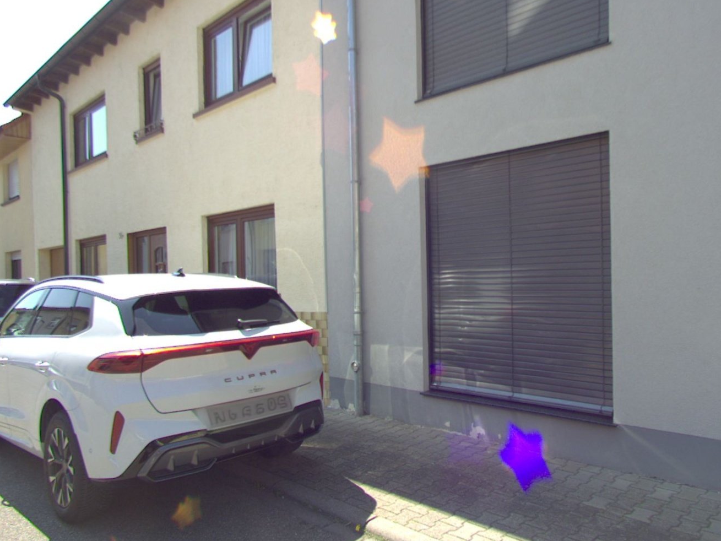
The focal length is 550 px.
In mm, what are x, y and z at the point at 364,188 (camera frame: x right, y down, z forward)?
(57, -879, 6082)

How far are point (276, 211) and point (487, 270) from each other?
322 cm

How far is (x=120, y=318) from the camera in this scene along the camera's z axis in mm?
3585

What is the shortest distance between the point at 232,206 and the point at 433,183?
12.0 feet

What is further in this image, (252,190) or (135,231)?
(135,231)

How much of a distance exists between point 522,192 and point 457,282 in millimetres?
1054

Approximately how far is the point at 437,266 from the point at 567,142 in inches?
65.6

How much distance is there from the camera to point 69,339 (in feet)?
12.3

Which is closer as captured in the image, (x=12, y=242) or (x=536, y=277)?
(x=536, y=277)

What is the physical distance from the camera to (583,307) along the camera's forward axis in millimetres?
4335

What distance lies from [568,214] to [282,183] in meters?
3.88

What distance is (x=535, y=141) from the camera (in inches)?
179

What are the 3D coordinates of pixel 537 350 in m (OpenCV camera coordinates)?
(1.54, 0.68, 4.66)

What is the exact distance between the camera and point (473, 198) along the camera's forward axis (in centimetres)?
508

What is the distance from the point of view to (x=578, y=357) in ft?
14.5

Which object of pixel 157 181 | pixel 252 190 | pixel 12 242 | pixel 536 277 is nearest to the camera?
pixel 536 277

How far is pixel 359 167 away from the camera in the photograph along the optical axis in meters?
6.02

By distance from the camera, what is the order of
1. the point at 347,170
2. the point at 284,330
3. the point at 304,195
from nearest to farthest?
the point at 284,330 < the point at 347,170 < the point at 304,195

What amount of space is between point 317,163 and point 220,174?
7.46ft

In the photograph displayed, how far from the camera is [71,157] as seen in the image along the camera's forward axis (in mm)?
13333

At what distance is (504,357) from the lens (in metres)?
4.92

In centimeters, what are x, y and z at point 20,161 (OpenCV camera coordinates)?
(-977, -306, 1661)

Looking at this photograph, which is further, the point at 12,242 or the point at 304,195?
the point at 12,242
